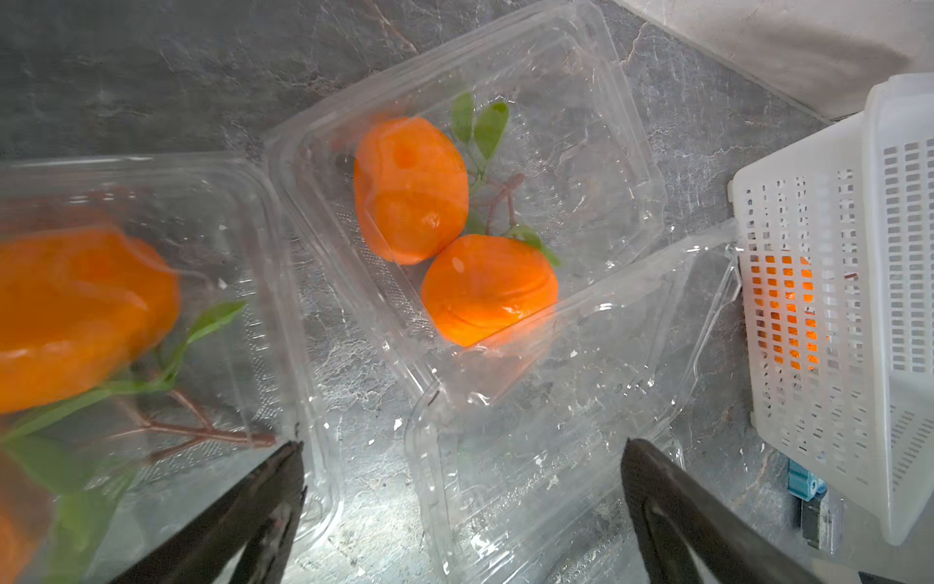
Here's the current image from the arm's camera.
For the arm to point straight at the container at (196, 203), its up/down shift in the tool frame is 50 millimetres up.
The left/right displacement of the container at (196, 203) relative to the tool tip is 122 millimetres to the left.
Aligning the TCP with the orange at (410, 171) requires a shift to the left.
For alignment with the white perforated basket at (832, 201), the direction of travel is right.
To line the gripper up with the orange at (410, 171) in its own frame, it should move 23 millimetres to the left and 65 millimetres up.
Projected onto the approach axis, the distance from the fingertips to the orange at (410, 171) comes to 75 millimetres.
